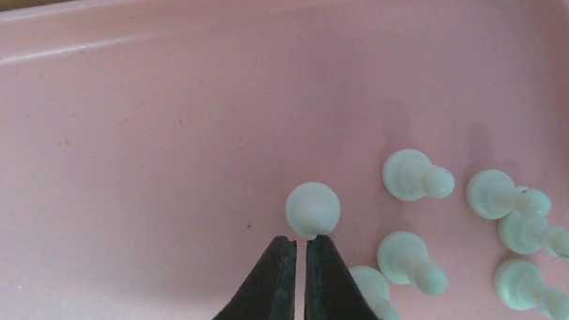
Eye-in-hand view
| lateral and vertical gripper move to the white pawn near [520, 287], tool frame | Right by 6.8 centimeters / down by 2.3 centimeters |
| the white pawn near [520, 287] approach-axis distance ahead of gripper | 1.1 centimeters |
